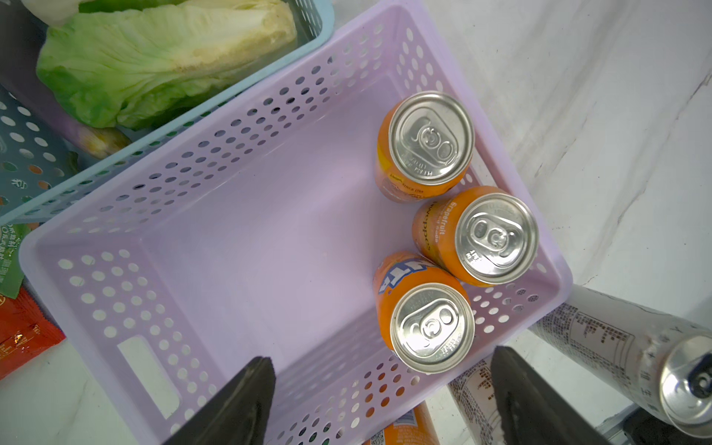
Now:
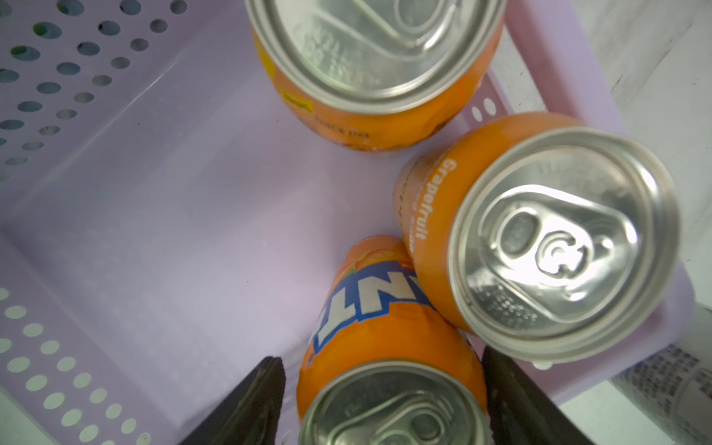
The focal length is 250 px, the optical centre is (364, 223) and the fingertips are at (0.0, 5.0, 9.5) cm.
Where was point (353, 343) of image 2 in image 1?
[408, 278]
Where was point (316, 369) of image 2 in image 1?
[394, 293]
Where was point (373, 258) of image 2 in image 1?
[407, 257]
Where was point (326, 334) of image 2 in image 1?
[396, 281]
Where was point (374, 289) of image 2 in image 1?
[412, 263]
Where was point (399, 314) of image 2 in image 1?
[431, 269]
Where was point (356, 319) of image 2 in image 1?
[411, 272]
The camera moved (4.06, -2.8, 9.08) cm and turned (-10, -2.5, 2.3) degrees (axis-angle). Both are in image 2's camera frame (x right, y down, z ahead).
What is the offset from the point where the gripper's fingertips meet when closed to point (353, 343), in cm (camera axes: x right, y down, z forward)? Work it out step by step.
In image 1: (408, 278)
Lens distortion: small
Corrected for the turn = (408, 278) rotated by (10, 2.5, -2.3) degrees = (420, 232)
Parallax in y = 232 - 343 = -111 px
Pixels from centre = 232 - 223 = 9 px
Depth = (focal length * move down - pixels from centre * move ahead) / parallax = (250 * (-2.8) - 9 * 9.08) / (-111) = (-700 - 81.72) / (-111) = -781.72 / (-111) = 7.0 cm
Right of the camera ~ -0.3 cm
Down from the camera ~ 3.2 cm
From the fingertips = (right, down, depth) - fingertips = (-0.3, 3.2, 7.0) - (0.0, 5.0, 9.5) = (-0.3, -1.8, -2.5) cm
Is that point where the fingertips would close? no
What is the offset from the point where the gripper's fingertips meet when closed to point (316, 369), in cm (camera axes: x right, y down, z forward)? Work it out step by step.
In image 1: (394, 293)
Lens distortion: small
Corrected for the turn = (394, 293) rotated by (10, 2.5, -2.3) degrees = (406, 247)
Parallax in y = 247 - 369 = -122 px
Pixels from centre = 247 - 223 = 24 px
Depth = (focal length * move down - pixels from centre * move ahead) / parallax = (250 * (-2.8) - 24 * 9.08) / (-122) = (-700 - 217.92) / (-122) = -917.92 / (-122) = 7.5 cm
Right of the camera ~ -1.5 cm
Down from the camera ~ 4.1 cm
From the fingertips = (right, down, depth) - fingertips = (-1.5, 4.1, 7.5) - (0.0, 5.0, 9.5) = (-1.5, -0.9, -2.0) cm
Is that point where the fingertips would close? maybe
